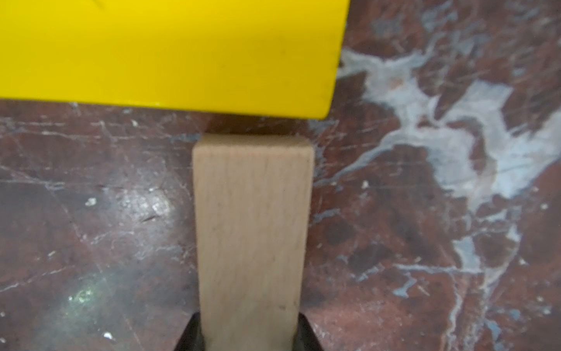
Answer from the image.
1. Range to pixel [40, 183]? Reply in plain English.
The distance from the camera to pixel [40, 183] is 2.8 in.
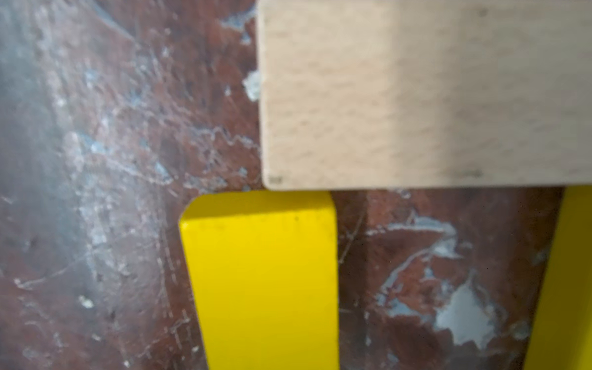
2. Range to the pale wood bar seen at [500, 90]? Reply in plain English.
The distance from the camera to the pale wood bar seen at [500, 90] is 2.2 in.
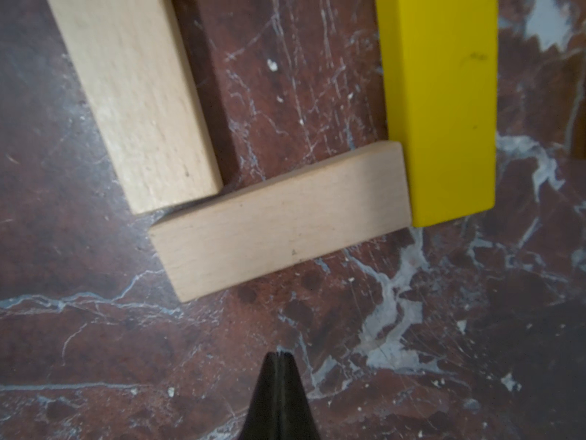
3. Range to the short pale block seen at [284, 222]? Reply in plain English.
The distance from the camera to the short pale block seen at [284, 222] is 3.4 in.
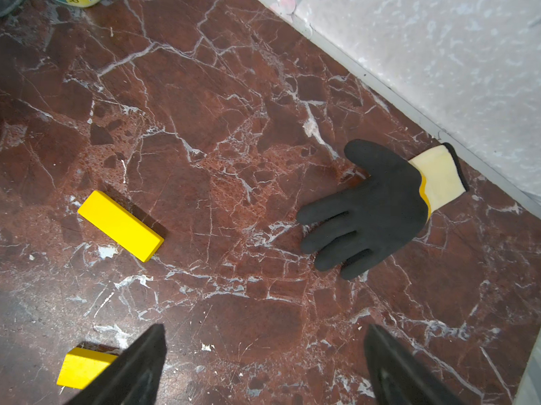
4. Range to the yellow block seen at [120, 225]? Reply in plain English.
The distance from the camera to the yellow block seen at [120, 225] is 9.9 in.
